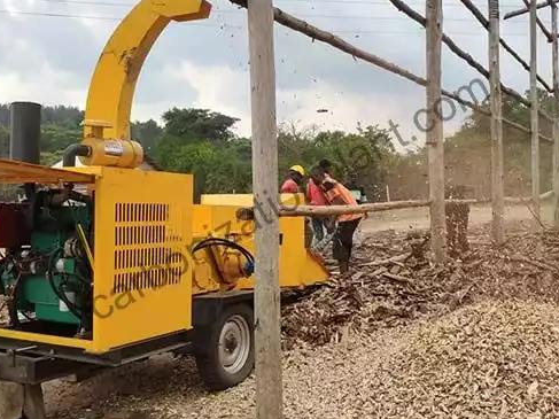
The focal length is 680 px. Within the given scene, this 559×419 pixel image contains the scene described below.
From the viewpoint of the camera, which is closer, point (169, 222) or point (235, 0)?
point (235, 0)

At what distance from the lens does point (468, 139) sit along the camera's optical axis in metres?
25.6

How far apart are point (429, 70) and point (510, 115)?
680 inches

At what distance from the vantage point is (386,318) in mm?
6300

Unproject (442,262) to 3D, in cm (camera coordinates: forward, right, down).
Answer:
(727, 174, 56)

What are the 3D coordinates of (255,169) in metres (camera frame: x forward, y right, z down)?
(3.66, -0.13, -0.22)

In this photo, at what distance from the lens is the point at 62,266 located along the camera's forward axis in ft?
13.6

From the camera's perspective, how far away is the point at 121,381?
541 centimetres

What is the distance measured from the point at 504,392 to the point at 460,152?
20137 millimetres

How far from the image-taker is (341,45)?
16.8ft

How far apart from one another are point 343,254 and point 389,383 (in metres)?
4.04

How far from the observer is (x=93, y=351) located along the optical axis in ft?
12.8

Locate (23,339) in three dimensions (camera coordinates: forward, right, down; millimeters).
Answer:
(4208, -1562, 791)

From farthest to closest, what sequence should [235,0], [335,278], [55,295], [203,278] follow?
[335,278] > [203,278] > [55,295] > [235,0]

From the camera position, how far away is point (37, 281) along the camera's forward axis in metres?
4.48

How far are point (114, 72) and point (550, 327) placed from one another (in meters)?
3.29

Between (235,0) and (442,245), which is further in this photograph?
(442,245)

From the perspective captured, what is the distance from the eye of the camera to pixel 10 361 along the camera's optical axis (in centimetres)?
396

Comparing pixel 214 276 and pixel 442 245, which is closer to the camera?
pixel 214 276

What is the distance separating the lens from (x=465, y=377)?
13.4ft

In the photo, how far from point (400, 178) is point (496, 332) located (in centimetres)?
1697

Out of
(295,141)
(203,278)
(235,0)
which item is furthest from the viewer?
(295,141)

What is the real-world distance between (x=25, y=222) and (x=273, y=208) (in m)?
1.75
